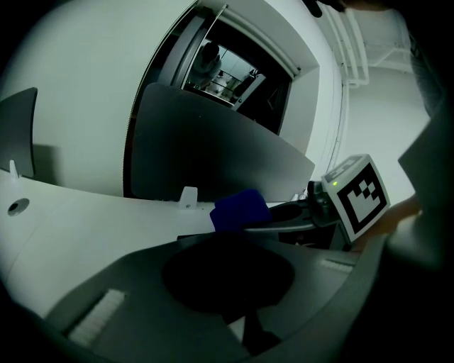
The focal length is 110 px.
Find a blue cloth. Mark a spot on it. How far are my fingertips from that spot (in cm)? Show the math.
Where the fingertips would meet: pixel (232, 228), depth ≈ 11.0 cm
Blue cloth: pixel (246, 207), depth ≈ 15.1 cm
Forward = object depth − fingertip depth = 15.1 − 11.0 = 4.1 cm
Right of the fingertips ≈ 2.3 cm
Down from the fingertips ≈ -1.3 cm
Total distance = √(forward² + right² + down²) = √(4.1² + 2.3² + (-1.3)²) = 4.9 cm
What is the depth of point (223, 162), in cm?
26.3
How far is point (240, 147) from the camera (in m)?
0.27
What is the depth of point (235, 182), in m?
0.30
